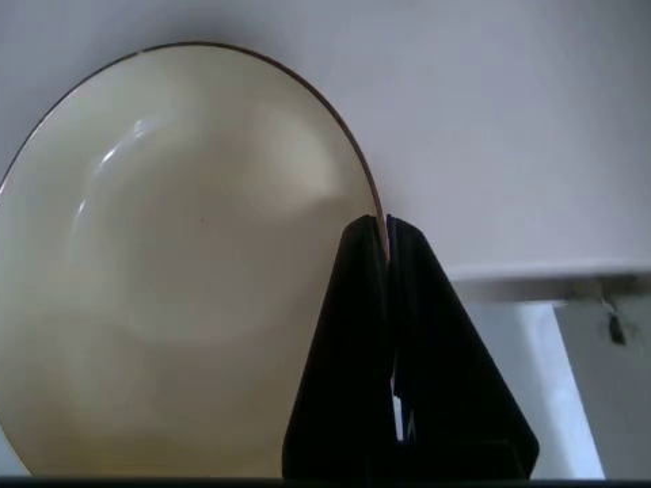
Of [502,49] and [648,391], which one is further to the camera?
[648,391]

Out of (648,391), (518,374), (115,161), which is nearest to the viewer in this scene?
(115,161)

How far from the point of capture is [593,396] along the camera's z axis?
0.447 meters

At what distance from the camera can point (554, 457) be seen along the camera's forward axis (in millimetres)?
563

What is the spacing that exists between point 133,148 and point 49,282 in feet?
0.193

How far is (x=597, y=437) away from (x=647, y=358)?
0.162 metres

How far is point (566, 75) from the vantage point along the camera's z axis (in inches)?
7.97

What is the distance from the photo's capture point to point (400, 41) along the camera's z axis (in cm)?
20.7

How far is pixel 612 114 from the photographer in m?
0.201

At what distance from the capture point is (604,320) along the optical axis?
40.0 cm

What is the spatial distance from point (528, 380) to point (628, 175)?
1.513 feet

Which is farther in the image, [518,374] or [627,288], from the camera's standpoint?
[518,374]

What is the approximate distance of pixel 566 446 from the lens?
561mm

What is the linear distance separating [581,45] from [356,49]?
0.107 meters

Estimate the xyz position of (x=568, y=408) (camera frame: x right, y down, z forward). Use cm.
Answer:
(32.4, 21.9, 56.8)

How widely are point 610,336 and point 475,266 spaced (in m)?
0.287

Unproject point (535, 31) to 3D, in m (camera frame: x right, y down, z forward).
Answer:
(0.099, -0.101, 0.203)

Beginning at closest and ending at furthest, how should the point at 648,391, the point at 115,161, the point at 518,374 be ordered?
the point at 115,161, the point at 648,391, the point at 518,374

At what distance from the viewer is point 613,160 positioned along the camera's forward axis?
0.200 metres

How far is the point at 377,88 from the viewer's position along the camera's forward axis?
0.663 ft

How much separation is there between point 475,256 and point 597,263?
0.056 meters

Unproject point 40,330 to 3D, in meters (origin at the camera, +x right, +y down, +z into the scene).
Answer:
(-0.102, 0.031, 0.164)
